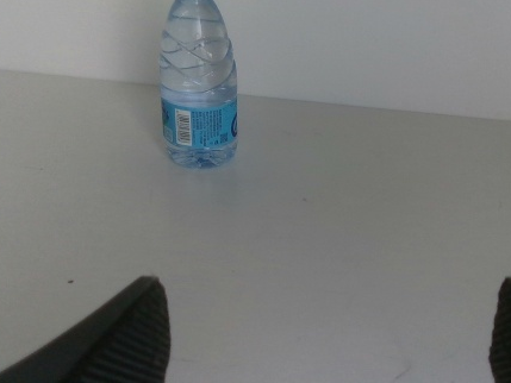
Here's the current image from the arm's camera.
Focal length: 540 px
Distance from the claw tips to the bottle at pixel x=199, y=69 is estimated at 37 centimetres.
